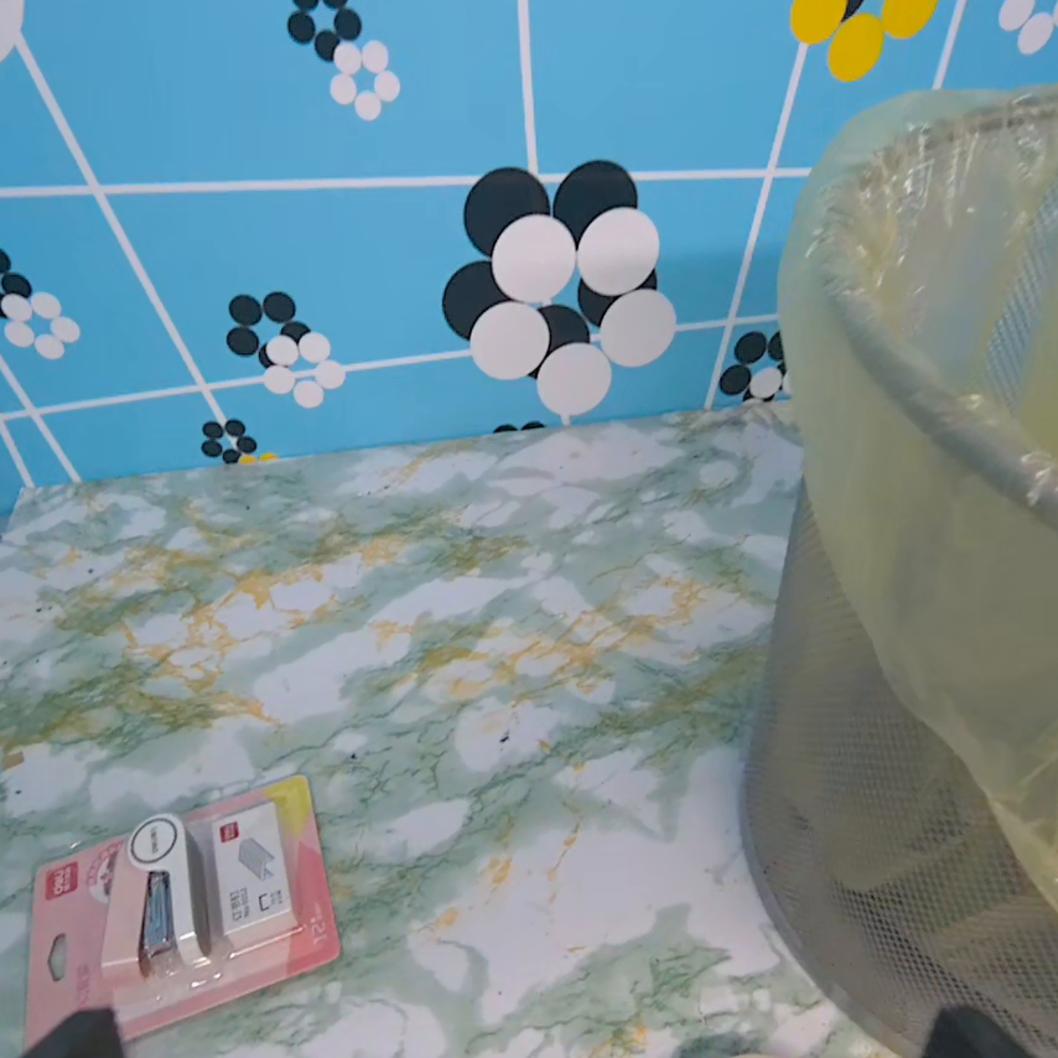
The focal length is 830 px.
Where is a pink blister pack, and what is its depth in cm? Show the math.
Pixel: (148, 944)
Endpoints: (28, 959), (326, 874)
Size in pixels = sqrt((326 - 28)^2 + (959 - 874)^2) = 310 px
Real size: about 13.8 cm
Distance from the camera = focal length * real size / size in pixels = 830 * 13.8 / 310 = 36.9 cm
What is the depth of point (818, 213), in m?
0.25
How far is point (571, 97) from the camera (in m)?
0.49
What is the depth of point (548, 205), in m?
0.53
